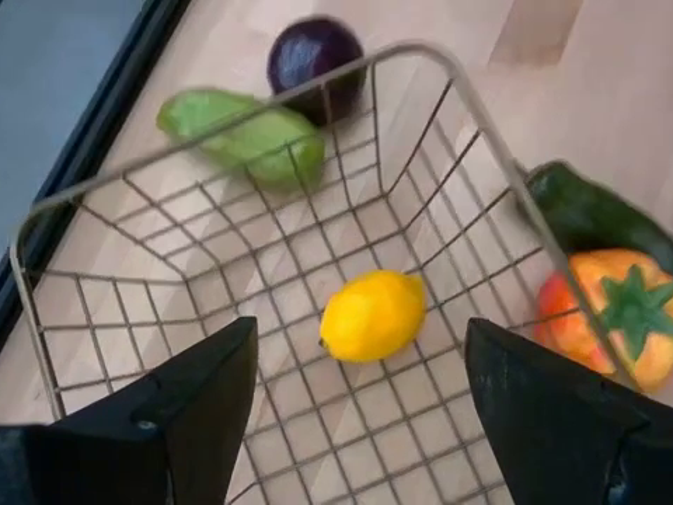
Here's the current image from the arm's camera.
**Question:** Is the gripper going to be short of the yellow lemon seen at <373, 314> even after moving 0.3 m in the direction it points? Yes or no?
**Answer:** No.

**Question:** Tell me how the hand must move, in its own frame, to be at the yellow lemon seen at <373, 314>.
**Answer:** Right by 17 mm, down by 67 mm, forward by 141 mm.

